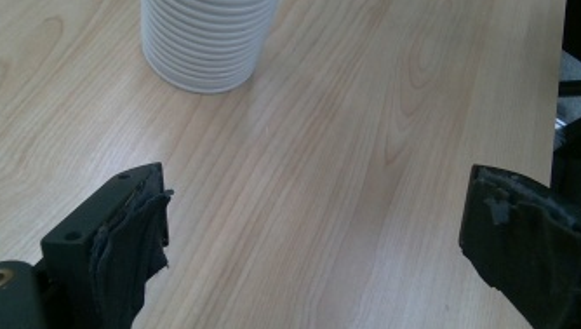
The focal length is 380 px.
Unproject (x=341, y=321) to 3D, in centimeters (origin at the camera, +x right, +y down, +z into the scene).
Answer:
(2.7, 8.3, 19.8)

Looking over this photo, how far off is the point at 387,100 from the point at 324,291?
0.482ft

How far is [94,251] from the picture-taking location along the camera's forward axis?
66 mm

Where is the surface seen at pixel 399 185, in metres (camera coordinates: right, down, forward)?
(0.071, 0.014, 0.249)

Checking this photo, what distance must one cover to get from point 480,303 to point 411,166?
9.5 cm

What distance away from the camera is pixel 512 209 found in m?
0.07

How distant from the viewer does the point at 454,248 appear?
0.24m

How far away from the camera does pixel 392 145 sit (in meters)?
0.26

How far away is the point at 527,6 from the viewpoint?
397mm

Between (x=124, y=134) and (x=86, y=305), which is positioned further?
(x=124, y=134)

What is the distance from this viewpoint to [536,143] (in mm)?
309

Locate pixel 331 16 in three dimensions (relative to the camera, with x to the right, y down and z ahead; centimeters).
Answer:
(3.1, -11.5, 29.9)

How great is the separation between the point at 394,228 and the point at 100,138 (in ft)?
0.58

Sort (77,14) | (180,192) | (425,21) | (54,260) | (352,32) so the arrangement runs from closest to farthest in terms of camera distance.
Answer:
1. (54,260)
2. (180,192)
3. (77,14)
4. (352,32)
5. (425,21)

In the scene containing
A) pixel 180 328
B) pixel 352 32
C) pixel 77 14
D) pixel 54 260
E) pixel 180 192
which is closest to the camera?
pixel 54 260

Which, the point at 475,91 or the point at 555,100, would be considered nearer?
the point at 475,91

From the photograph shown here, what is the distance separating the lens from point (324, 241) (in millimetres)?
215

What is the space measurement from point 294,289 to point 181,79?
0.448 feet

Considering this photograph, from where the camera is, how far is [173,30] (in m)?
0.19

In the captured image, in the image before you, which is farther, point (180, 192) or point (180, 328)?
point (180, 192)

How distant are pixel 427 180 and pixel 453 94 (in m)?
0.09

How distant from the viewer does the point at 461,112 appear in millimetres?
297

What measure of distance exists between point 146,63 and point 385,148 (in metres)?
0.16
